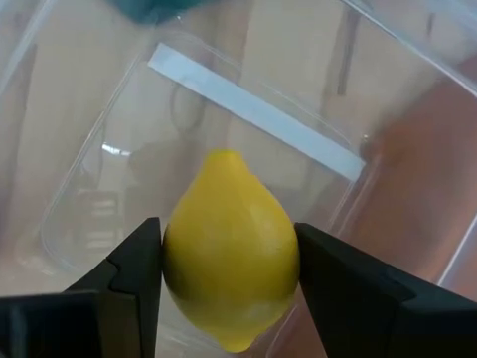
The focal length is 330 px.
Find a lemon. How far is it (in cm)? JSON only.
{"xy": [230, 243], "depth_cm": 8.6}
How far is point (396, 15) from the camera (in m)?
0.16
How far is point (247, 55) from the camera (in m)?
0.15
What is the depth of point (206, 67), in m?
0.15
